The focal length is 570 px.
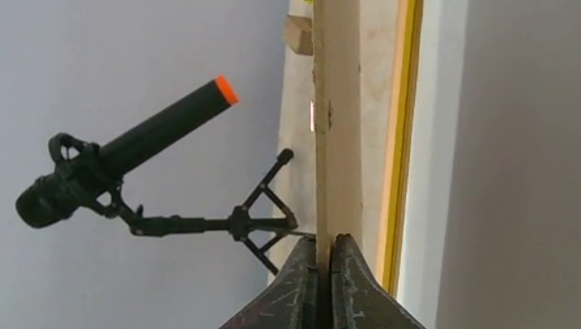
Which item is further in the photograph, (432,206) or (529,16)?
(432,206)

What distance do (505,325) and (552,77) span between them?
0.162 metres

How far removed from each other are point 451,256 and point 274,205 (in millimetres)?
349

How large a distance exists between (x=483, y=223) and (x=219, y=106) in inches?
11.69

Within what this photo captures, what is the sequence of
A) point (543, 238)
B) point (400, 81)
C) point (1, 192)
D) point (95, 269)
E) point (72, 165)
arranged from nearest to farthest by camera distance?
1. point (543, 238)
2. point (400, 81)
3. point (72, 165)
4. point (1, 192)
5. point (95, 269)

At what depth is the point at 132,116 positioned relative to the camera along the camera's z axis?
782mm

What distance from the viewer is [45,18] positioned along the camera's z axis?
2.395 feet

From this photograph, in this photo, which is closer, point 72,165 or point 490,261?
point 490,261

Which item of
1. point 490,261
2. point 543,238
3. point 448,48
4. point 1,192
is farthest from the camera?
point 1,192

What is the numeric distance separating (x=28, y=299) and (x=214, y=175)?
29.3 cm

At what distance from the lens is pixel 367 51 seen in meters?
0.555

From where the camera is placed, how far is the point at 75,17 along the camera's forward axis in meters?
0.740

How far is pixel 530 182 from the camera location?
34.2 centimetres

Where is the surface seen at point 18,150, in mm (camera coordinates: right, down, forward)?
(-340, -17, 744)

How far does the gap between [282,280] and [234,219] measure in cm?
55.6

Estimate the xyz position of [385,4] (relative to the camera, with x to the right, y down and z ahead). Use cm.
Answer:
(9.0, -14.9, 52.3)

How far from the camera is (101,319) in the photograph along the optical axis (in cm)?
81.1

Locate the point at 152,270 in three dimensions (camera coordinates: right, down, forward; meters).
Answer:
(-0.194, 0.151, 0.822)

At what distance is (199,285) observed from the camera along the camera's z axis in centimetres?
84.8

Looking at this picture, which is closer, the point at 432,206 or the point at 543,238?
the point at 543,238

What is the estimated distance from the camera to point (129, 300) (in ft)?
2.686

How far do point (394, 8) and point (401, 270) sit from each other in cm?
23.6

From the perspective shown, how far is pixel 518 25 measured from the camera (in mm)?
352
